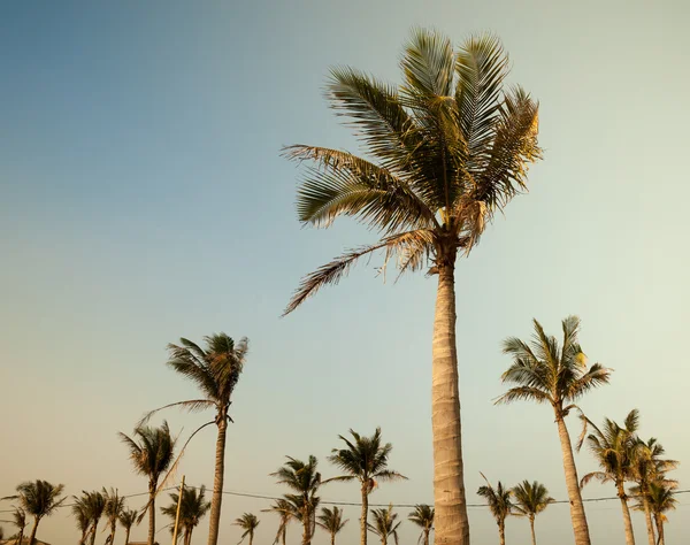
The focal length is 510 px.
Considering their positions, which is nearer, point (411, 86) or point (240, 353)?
point (411, 86)

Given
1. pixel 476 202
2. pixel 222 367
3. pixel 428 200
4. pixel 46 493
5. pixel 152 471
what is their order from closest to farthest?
pixel 476 202 < pixel 428 200 < pixel 222 367 < pixel 152 471 < pixel 46 493

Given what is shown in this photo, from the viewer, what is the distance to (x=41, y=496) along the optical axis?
47219 millimetres

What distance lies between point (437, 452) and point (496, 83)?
6170 millimetres

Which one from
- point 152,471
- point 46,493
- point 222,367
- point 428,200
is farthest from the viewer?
point 46,493

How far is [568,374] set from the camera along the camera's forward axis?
22.2 metres

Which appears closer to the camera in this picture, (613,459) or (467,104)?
(467,104)

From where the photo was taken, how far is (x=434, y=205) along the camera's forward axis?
9.52m

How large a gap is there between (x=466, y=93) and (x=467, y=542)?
708cm

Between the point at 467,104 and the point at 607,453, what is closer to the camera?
the point at 467,104

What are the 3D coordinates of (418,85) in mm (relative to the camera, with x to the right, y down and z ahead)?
(1244, -3183, 8734)

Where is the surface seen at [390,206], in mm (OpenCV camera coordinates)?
(840, -1222, 9477)

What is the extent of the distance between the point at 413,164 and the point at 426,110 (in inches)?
41.2

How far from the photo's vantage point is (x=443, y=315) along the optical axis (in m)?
8.07

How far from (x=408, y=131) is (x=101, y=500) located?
183ft

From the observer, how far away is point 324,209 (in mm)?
9508

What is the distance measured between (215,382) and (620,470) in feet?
74.3

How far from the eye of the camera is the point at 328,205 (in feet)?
31.0

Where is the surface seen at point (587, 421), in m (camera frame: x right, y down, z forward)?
(9.29, 5.72, 19.69)

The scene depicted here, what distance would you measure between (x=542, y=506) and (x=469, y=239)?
54.5 meters

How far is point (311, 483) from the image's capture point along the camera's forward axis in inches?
1464

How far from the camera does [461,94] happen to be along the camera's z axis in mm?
9047

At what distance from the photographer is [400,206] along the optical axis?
945 cm
